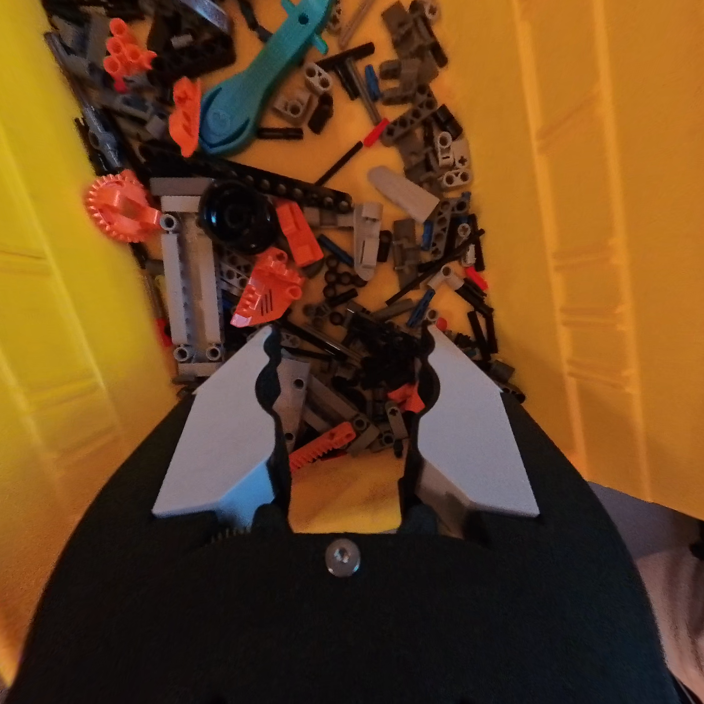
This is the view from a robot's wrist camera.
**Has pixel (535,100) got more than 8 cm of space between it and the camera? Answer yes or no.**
yes

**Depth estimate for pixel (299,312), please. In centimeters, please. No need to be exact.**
17

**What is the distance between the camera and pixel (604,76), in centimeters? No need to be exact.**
9

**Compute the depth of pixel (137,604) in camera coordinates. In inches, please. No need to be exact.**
2

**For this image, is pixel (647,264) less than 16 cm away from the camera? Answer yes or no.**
yes

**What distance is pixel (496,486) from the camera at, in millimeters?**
65

